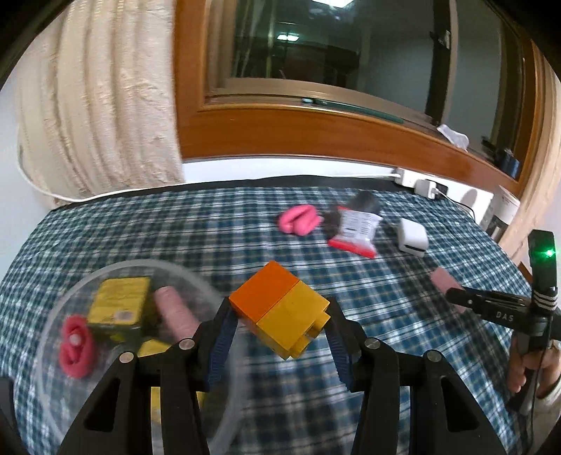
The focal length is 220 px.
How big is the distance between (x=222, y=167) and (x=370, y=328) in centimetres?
38.1

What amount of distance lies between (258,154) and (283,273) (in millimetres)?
347

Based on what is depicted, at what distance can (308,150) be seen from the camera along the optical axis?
405mm

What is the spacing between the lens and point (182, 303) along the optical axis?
0.556ft

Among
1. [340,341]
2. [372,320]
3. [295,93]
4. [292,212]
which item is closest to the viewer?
[340,341]

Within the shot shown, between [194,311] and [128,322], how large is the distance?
61 millimetres

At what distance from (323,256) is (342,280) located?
0.04m

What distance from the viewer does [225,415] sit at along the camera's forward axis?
0.323 feet

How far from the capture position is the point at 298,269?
24.3cm

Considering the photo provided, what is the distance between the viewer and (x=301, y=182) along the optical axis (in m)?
0.42

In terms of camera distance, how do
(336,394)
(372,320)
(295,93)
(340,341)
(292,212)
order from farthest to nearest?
(295,93), (292,212), (372,320), (336,394), (340,341)

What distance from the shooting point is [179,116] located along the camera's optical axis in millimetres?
308

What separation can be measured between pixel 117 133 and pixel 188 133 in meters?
0.15

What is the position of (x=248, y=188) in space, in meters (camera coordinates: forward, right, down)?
(0.391, -0.063, -0.107)

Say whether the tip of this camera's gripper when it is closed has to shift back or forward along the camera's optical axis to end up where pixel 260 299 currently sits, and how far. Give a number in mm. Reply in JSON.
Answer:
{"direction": "back", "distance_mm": 30}

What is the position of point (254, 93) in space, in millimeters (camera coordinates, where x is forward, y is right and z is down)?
(376, -58, -327)

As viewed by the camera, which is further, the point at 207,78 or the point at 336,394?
the point at 207,78

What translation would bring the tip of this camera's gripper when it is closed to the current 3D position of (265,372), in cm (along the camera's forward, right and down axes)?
(2.2, -1.2, 6.7)

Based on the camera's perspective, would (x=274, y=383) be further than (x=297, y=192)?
No

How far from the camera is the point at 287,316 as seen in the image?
0.10 metres

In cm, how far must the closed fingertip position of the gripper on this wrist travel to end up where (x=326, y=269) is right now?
12.8

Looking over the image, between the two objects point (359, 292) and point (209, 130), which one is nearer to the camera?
point (359, 292)

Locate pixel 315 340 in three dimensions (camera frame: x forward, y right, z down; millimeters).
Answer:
(178, 30, 84)

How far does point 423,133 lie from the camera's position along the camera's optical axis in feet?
1.32

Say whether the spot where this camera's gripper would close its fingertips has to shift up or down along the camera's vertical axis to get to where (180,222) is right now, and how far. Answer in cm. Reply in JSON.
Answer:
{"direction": "up", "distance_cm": 7.0}

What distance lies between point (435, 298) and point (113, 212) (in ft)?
1.74

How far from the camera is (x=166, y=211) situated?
31.7cm
